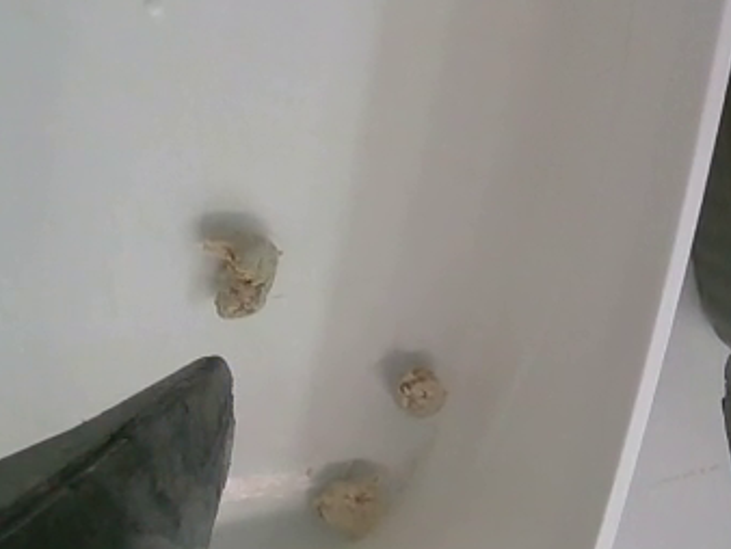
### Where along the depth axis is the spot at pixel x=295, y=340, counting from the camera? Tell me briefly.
The depth of the spot at pixel x=295, y=340 is 12.8 in.

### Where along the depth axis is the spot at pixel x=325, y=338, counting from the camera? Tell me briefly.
In camera coordinates, the spot at pixel x=325, y=338 has a depth of 13.0 in.

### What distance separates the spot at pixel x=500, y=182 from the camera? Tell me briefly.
The spot at pixel x=500, y=182 is at a depth of 13.3 in.

